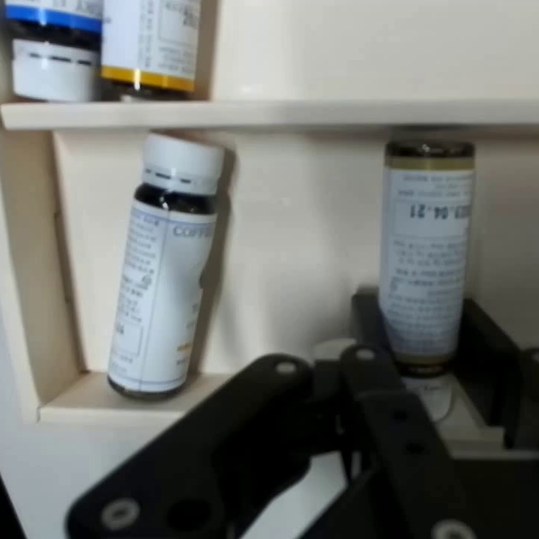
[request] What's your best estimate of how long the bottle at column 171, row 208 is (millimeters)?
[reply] 79 millimeters.
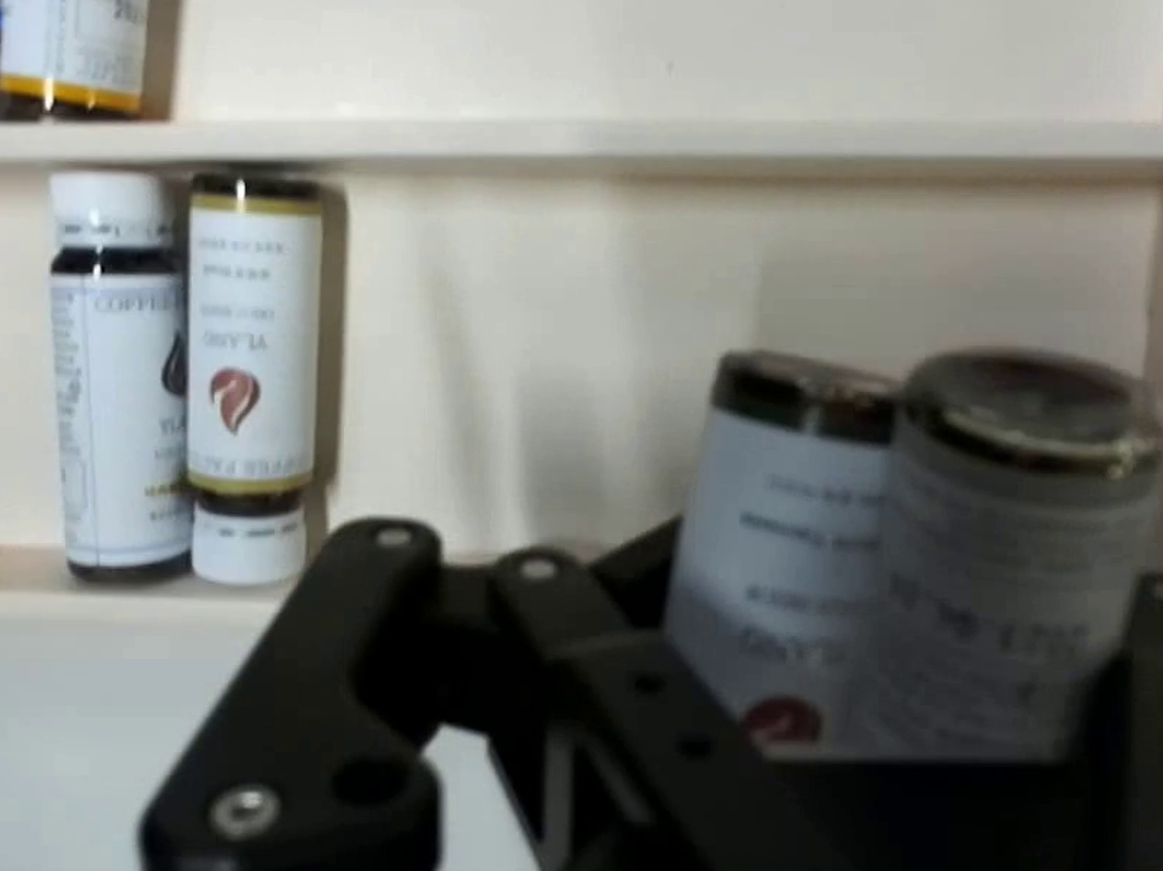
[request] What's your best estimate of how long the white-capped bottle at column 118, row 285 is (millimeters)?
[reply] 78 millimeters.
